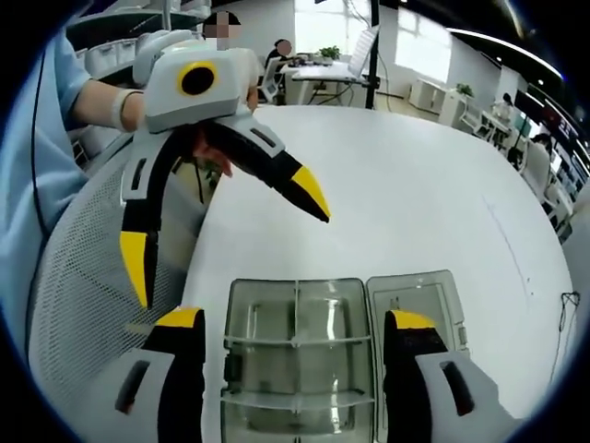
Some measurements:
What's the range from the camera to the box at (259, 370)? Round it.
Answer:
roughly 15 centimeters
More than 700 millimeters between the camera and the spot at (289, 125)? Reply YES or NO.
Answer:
NO
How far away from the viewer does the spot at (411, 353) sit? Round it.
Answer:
roughly 8 centimeters
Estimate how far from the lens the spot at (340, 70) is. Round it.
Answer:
roughly 65 centimeters
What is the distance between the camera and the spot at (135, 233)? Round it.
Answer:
roughly 9 centimeters
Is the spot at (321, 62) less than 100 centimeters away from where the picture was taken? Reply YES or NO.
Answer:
NO
